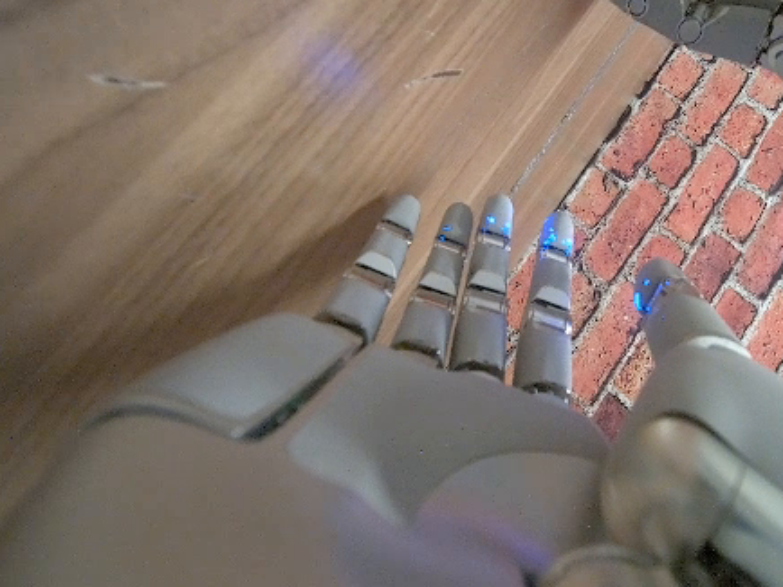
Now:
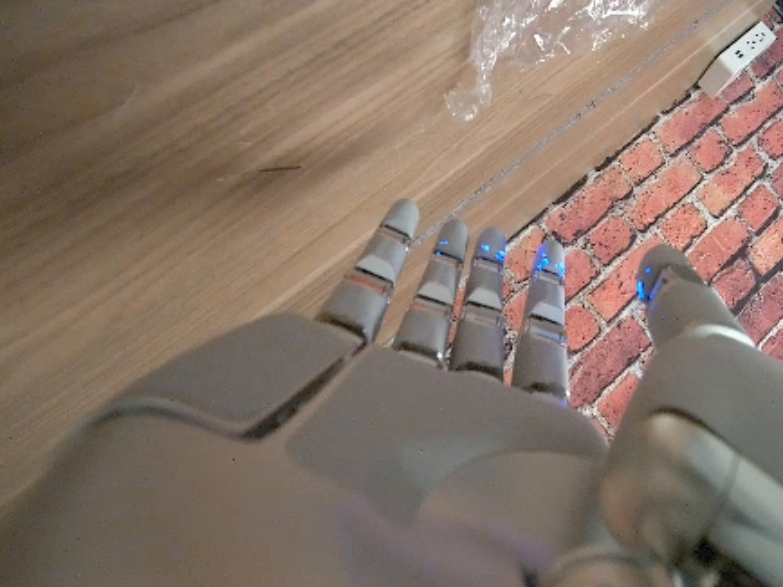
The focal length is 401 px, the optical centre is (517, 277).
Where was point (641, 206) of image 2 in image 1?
[693, 121]
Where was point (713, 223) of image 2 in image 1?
[772, 116]
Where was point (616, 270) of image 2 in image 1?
[685, 190]
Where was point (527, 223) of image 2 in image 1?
[584, 167]
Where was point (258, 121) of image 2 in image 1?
out of view
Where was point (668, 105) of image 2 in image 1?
hidden
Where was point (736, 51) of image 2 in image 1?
out of view
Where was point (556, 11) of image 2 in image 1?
out of view
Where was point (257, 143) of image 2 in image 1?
[432, 30]
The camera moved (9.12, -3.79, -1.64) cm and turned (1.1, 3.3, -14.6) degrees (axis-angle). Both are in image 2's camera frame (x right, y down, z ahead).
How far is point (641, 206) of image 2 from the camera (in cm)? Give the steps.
Match in image 1: (693, 121)
Lens distortion: small, but non-square pixels can throw off triangulation
Estimated depth ≈ 73.2 cm
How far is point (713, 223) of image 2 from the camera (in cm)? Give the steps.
Match in image 1: (772, 116)
Lens distortion: small, but non-square pixels can throw off triangulation
Estimated depth ≈ 75.0 cm
